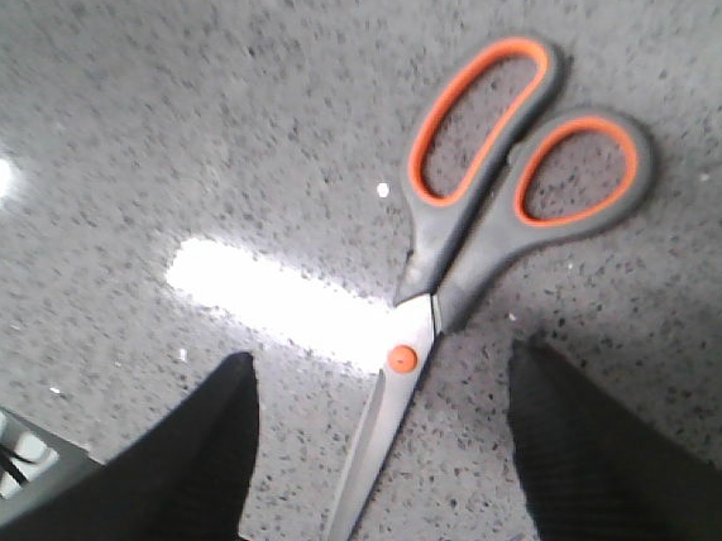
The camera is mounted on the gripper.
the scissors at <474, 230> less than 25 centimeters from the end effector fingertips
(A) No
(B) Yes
(B)
